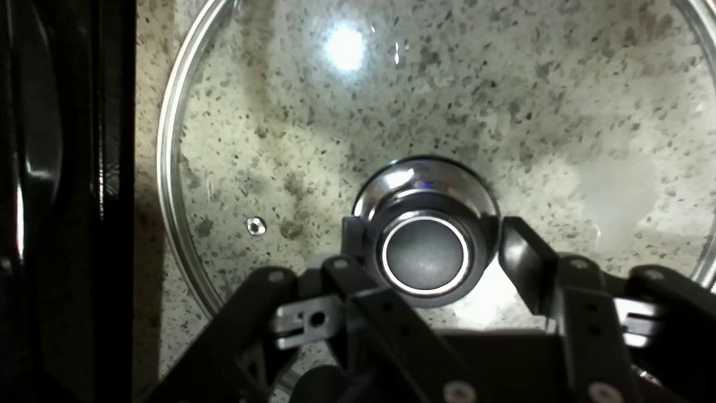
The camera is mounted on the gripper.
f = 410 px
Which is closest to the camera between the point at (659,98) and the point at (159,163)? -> point at (659,98)
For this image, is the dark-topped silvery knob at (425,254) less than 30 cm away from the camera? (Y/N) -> Y
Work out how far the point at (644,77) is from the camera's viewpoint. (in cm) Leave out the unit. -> 16.9
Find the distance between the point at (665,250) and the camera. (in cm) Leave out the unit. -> 18.9
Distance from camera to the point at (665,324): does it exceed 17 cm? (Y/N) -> N
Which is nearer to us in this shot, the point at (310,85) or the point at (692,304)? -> point at (692,304)
